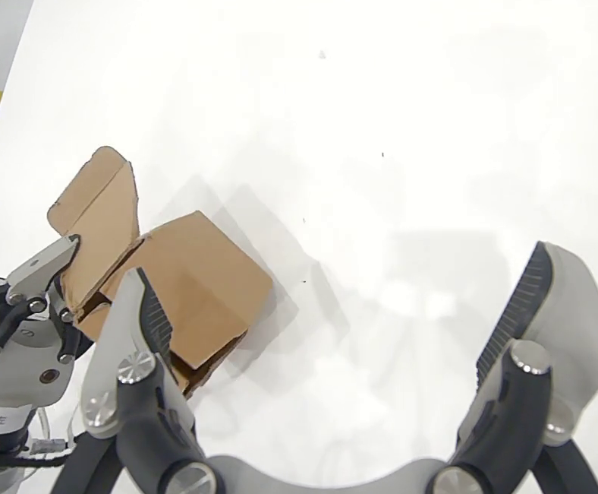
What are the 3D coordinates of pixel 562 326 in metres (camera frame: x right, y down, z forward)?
(0.057, 0.017, 0.074)

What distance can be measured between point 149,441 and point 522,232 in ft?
0.745

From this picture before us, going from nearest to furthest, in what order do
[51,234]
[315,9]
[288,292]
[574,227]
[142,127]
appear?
1. [574,227]
2. [288,292]
3. [315,9]
4. [142,127]
5. [51,234]

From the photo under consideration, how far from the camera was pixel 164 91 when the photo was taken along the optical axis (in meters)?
0.379

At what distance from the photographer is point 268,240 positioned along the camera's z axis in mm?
297

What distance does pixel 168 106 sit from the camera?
0.374 meters

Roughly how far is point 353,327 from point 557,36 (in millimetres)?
232

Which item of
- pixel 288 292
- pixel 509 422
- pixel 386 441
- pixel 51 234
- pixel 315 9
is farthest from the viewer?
pixel 51 234

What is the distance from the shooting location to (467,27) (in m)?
0.250

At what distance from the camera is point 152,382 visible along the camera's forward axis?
0.080 m

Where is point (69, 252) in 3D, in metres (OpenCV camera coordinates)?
(-0.143, 0.004, 0.235)

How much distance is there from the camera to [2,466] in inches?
9.18

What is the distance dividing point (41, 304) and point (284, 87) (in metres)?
0.243

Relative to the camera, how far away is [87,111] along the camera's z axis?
1.429 ft

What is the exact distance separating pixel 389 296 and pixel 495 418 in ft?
0.605

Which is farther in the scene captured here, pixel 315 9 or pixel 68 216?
pixel 315 9

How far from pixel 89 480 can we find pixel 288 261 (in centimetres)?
22.0

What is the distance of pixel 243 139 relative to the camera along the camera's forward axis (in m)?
0.323

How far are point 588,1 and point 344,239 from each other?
21.9 cm

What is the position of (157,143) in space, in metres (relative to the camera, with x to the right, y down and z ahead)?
(-0.138, -0.103, 0.372)

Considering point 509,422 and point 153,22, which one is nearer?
point 509,422

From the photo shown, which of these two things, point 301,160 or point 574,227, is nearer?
point 574,227

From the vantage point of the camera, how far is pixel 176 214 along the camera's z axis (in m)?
0.347
